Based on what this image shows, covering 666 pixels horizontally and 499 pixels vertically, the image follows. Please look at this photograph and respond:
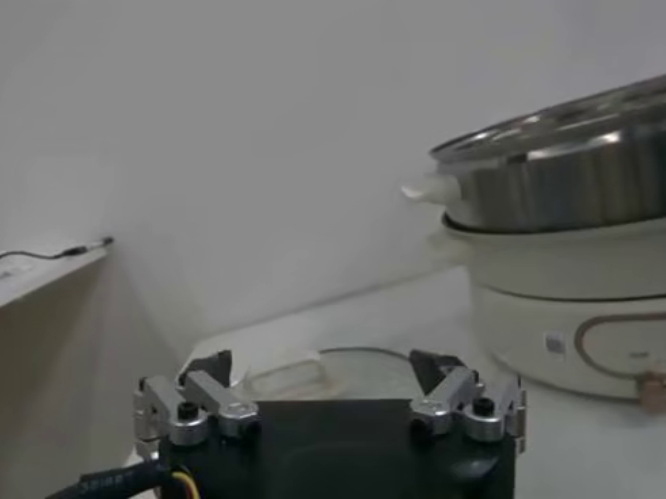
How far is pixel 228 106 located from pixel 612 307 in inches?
23.04

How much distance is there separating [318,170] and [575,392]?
0.481m

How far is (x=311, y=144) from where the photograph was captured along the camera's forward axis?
72.1 centimetres

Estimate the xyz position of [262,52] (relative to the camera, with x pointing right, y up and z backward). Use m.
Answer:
(-0.111, 0.305, -0.690)

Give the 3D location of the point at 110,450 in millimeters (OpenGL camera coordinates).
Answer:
(-428, -387, -816)

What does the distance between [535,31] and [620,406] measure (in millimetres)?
571

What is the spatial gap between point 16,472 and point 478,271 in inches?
37.36

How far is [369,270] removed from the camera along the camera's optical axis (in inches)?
30.29

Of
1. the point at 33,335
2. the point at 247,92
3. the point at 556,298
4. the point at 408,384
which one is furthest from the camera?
the point at 33,335

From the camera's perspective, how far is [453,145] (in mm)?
509

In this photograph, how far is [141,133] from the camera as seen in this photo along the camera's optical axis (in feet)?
2.313

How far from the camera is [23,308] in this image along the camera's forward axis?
2.467ft

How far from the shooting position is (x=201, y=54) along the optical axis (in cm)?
68.6

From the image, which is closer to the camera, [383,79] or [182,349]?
[383,79]

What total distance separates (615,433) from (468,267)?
16.7 cm

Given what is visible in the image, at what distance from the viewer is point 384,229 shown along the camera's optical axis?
0.755m

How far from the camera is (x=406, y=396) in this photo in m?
0.445

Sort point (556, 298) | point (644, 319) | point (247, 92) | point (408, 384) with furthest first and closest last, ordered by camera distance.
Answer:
point (247, 92) → point (408, 384) → point (556, 298) → point (644, 319)

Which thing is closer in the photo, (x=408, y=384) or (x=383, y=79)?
(x=408, y=384)

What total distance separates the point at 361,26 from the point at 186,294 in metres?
0.519

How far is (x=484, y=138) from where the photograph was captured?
521 millimetres

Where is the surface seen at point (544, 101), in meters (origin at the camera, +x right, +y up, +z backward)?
(0.326, 0.230, -0.724)

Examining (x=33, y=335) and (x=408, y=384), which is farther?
(x=33, y=335)
